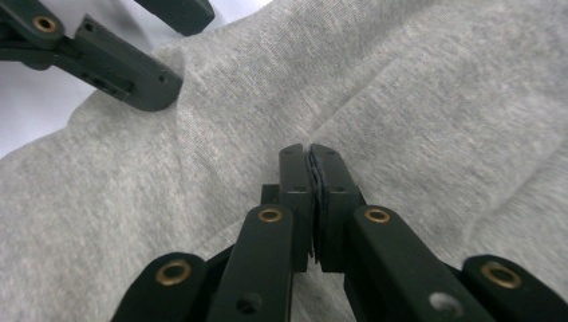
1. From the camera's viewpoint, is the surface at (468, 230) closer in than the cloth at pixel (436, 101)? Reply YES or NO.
YES.
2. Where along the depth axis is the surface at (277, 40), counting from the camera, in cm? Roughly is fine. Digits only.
14
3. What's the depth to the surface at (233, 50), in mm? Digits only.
138
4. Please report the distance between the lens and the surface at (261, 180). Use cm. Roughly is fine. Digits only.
12
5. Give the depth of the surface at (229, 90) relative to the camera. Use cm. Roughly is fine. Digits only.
14
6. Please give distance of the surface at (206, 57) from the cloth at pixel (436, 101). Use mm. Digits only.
110
